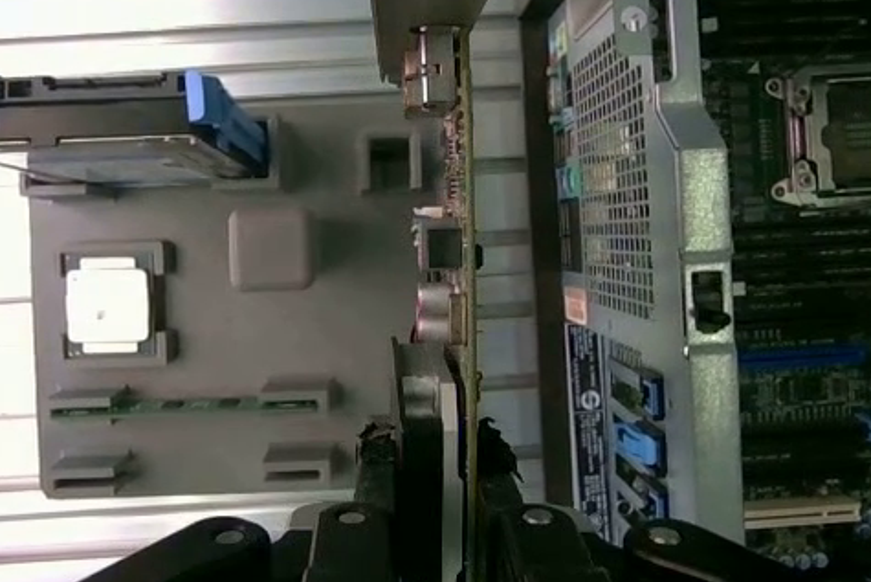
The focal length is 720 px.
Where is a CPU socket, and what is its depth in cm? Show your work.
Location: (862, 118)
Edge pixels: (856, 65), (865, 205)
Size in pixels = sqrt((865 - 856)^2 + (205 - 65)^2) = 140 px
Physical size ≈ 7.4 cm
Distance = focal length * physical size / size in pixels = 720 * 7.4 / 140 = 38.1 cm
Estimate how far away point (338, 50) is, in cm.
39.5
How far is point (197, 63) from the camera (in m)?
0.394
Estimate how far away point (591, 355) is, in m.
0.383
